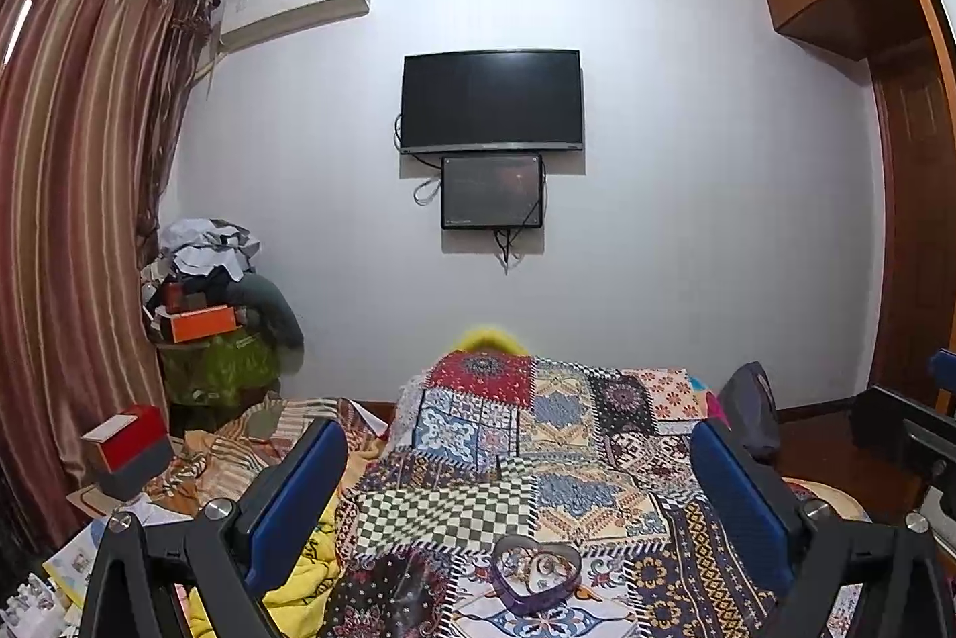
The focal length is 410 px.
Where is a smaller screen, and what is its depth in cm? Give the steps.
Pixel: (492, 191)
Opposite edges: (442, 192), (542, 191)
Size in pixels = sqrt((542 - 442)**2 + (192 - 191)**2) = 100 px
Real size ~ 38.0 cm
Distance from the camera = focal length * real size / size in pixels = 410 * 38.0 / 100 = 155.8 cm
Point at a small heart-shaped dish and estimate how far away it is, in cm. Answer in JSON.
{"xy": [537, 571], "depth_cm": 37.4}
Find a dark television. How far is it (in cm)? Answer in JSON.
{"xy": [492, 99], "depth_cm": 146.0}
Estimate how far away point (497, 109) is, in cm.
146.7
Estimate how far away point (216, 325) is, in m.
1.245
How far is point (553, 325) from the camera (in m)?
1.683
